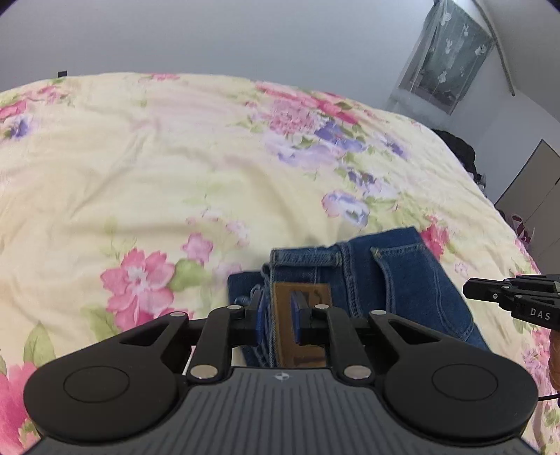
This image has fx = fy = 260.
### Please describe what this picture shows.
A black robotic gripper is positioned in front of a folded dark blue denim garment lying on a floral-patterned cover, with a pale wall behind.

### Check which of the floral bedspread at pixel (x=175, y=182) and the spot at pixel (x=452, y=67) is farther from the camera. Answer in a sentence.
Between the floral bedspread at pixel (x=175, y=182) and the spot at pixel (x=452, y=67), the one lying at greater depth is the spot at pixel (x=452, y=67).

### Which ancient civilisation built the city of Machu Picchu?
The Inca civilisation

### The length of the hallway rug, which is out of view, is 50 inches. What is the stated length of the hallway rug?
The hallway rug is stated to be 50 inches long.

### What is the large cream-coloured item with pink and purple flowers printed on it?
A floral bedspread

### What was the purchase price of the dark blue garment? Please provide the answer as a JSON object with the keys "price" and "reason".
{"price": null, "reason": "The purchase price cannot be determined from the photo."}

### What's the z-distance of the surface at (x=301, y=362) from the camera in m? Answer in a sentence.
The depth of the surface at (x=301, y=362) is 0.177 meters.

